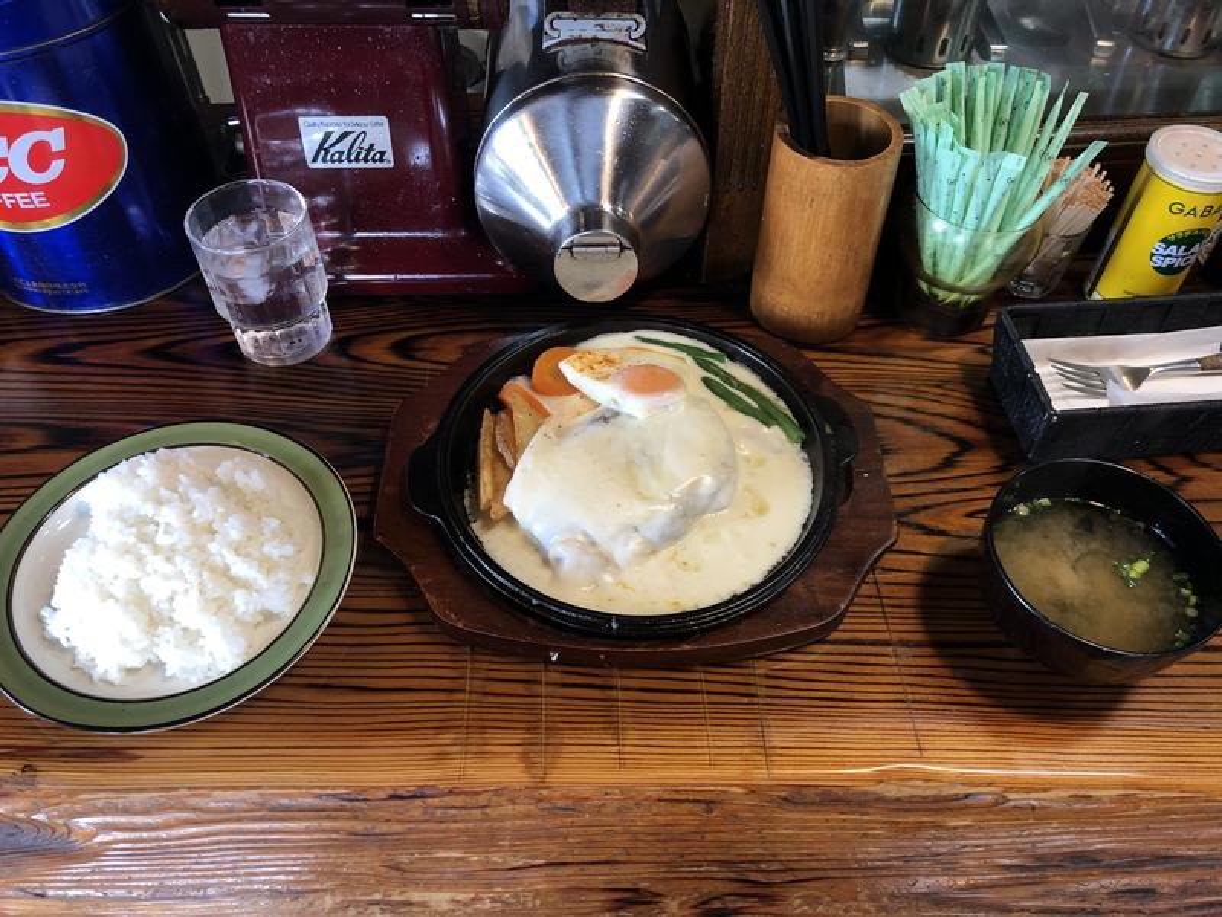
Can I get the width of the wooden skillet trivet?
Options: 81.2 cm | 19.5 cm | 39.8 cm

19.5 cm

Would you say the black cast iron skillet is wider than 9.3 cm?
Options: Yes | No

Yes

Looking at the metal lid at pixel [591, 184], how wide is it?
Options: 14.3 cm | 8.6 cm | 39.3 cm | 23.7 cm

14.3 cm

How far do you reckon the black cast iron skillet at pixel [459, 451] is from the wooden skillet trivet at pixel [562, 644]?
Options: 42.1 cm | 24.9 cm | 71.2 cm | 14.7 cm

14.7 cm

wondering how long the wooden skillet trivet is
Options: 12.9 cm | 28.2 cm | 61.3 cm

28.2 cm

